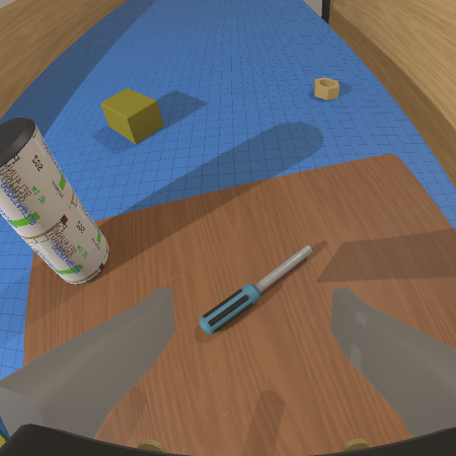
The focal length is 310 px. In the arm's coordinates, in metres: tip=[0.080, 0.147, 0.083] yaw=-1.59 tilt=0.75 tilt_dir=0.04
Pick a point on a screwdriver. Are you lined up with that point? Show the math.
Screwdriver: pixel (246, 296)
Where the gripper would land if lowered straight down: (257, 346)
Error right in the picture ≈ -0.007 m
Error up in the picture ≈ 0.031 m
Picture right, in the arm's axes = (cos(yaw), sin(yaw)) = (cos(-1.59), sin(-1.59)) = (-0.019, -1.000)
Picture up, in the arm's axes = (-sin(yaw), cos(yaw)) = (1.000, -0.019)
Move = error right · picture right + error up · picture up = -0.007 · (-0.019, -1.000) + 0.031 · (1.000, -0.019) = (0.031, 0.006) m
Target = tip + move = (0.080, 0.147) + (0.031, 0.006) = (0.111, 0.153) m
Distance to move = √(0.031² + 0.006²) = 0.032 m
Lined up (within 0.02 m)? 0.032 ≥ 0.02, so no
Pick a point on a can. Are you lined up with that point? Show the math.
Can: pixel (39, 200)
Where the gripper would land if lowered straight down: (257, 346)
Error right in the picture ≈ -0.129 m
Error up in the picture ≈ 0.052 m
Picture right, in the arm's axes = (cos(yaw), sin(yaw)) = (cos(-1.59), sin(-1.59)) = (-0.019, -1.000)
Picture up, in the arm's axes = (-sin(yaw), cos(yaw)) = (1.000, -0.019)
Move = error right · picture right + error up · picture up = -0.129 · (-0.019, -1.000) + 0.052 · (1.000, -0.019) = (0.054, 0.128) m
Target = tip + move = (0.080, 0.147) + (0.054, 0.128) = (0.134, 0.275) m
Distance to move = √(0.054² + 0.128²) = 0.139 m
Lined up (within 0.02 m)? 0.139 ≥ 0.02, so no
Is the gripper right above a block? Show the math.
Block: pixel (133, 115)
Where the gripper would land if lowered straight down: (257, 346)
Error right in the picture ≈ -0.135 m
Error up in the picture ≈ 0.228 m
Picture right, in the arm's axes = (cos(yaw), sin(yaw)) = (cos(-1.59), sin(-1.59)) = (-0.019, -1.000)
Picture up, in the arm's axes = (-sin(yaw), cos(yaw)) = (1.000, -0.019)
Move = error right · picture right + error up · picture up = -0.135 · (-0.019, -1.000) + 0.228 · (1.000, -0.019) = (0.231, 0.131) m
Target = tip + move = (0.080, 0.147) + (0.231, 0.131) = (0.311, 0.278) m
Distance to move = √(0.231² + 0.131²) = 0.266 m
Lined up (within 0.02 m)? 0.266 ≥ 0.02, so no
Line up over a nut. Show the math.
Nut: pixel (326, 91)
Where the gripper would land if lowered straight down: (257, 346)
Error right in the picture ≈ 0.092 m
Error up in the picture ≈ 0.305 m
Picture right, in the arm's axes = (cos(yaw), sin(yaw)) = (cos(-1.59), sin(-1.59)) = (-0.019, -1.000)
Picture up, in the arm's axes = (-sin(yaw), cos(yaw)) = (1.000, -0.019)
Move = error right · picture right + error up · picture up = 0.092 · (-0.019, -1.000) + 0.305 · (1.000, -0.019) = (0.303, -0.098) m
Target = tip + move = (0.080, 0.147) + (0.303, -0.098) = (0.383, 0.049) m
Distance to move = √(0.303² + (-0.098)²) = 0.318 m
Lined up already (within 0.02 m)? 0.318 ≥ 0.02, so no
